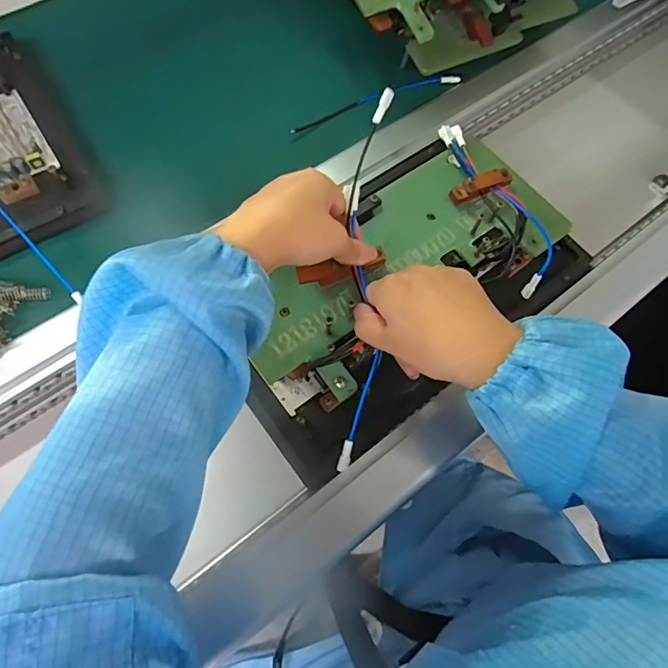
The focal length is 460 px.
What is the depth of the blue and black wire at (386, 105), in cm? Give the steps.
Opposite edges: (290, 133), (462, 79)
Physical size ≈ 19.4 cm
Apparent size = √((462 - 290)² + (133 - 79)²) = 180 px
Distance from the camera = focal length × physical size / apparent size = 460 × 19.4 / 180 = 49.6 cm
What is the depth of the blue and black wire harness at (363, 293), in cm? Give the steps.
Opposite edges: (391, 89), (339, 471)
Physical size ≈ 29.5 cm
Apparent size = √((391 - 339)² + (471 - 89)²) = 386 px
Distance from the camera = focal length × physical size / apparent size = 460 × 29.5 / 386 = 35.2 cm
